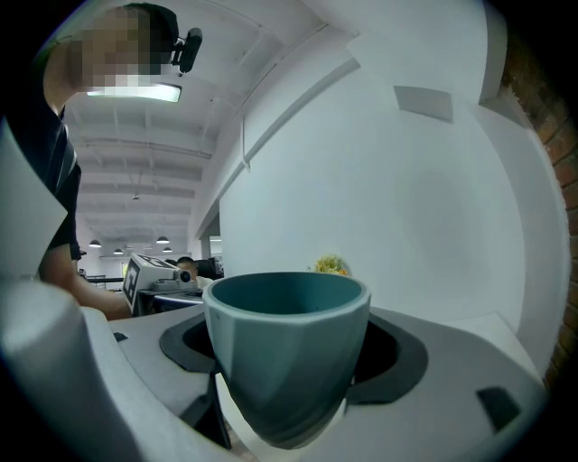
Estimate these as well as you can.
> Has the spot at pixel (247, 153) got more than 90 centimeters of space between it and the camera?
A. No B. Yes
B.
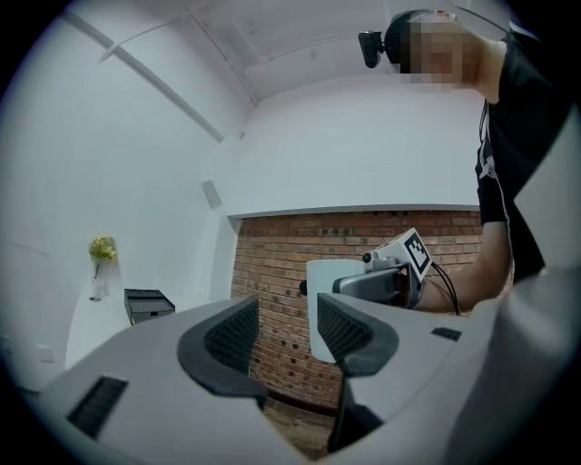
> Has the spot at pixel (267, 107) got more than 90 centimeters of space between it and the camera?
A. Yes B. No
A.
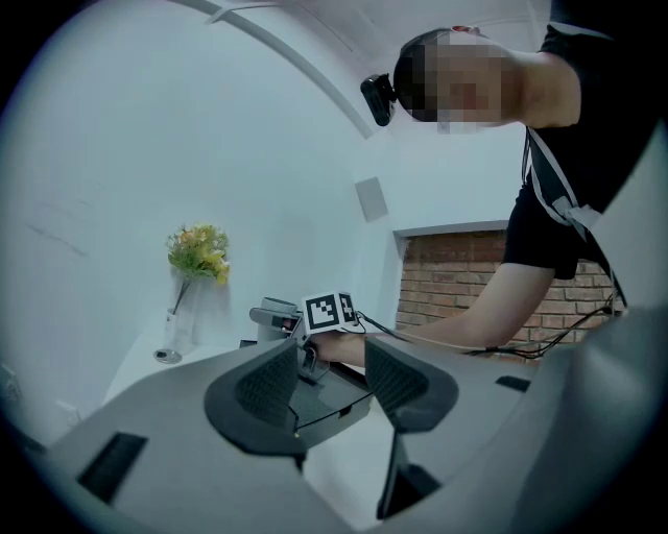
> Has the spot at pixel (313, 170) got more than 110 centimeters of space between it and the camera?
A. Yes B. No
B.
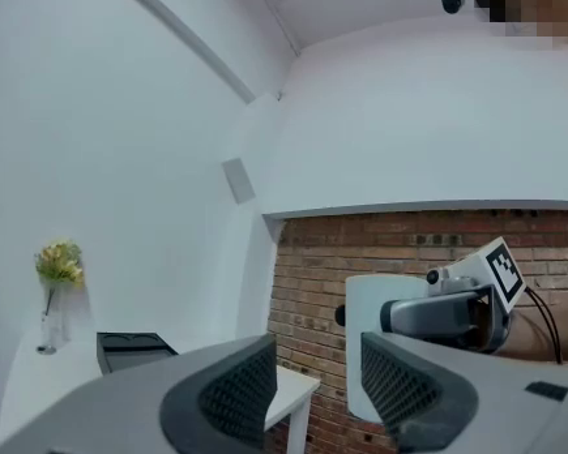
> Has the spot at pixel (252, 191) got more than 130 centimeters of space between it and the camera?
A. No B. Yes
A.
